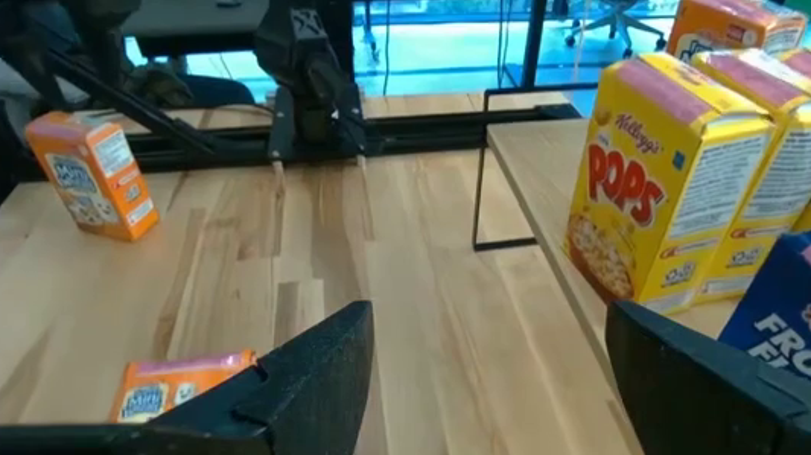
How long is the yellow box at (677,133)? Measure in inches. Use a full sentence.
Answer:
Taking its longest dimension, the yellow box at (677,133) measures about 4.9 in.
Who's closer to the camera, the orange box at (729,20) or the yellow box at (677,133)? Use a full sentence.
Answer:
The nearer to the camera, of the orange box at (729,20) and the yellow box at (677,133), is the yellow box.
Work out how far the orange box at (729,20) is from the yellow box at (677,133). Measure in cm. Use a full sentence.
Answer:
The segment joining the orange box at (729,20) and the yellow box at (677,133) has a length of 17.7 cm.
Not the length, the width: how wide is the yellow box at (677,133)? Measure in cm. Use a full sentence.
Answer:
The yellow box at (677,133) has a width of 7.9 cm.
